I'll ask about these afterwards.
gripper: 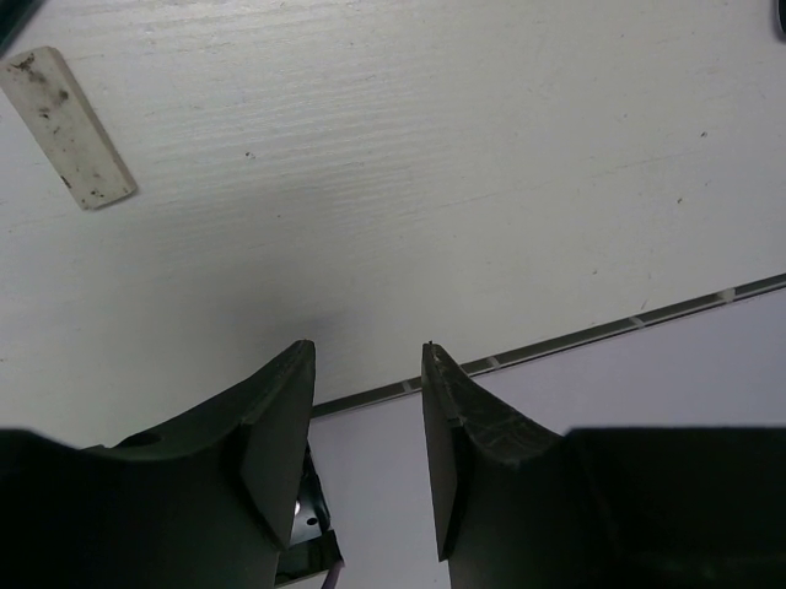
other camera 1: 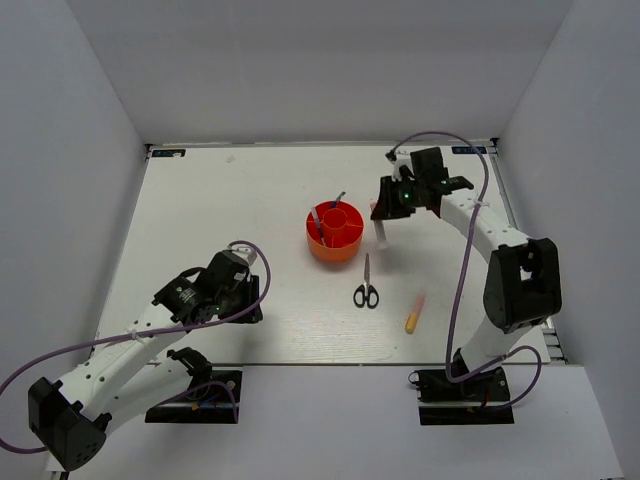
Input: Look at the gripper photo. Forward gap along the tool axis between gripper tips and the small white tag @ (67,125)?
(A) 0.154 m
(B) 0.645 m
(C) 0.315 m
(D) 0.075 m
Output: (D) 0.075 m
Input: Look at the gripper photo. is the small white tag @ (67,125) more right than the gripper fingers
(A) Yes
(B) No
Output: (B) No
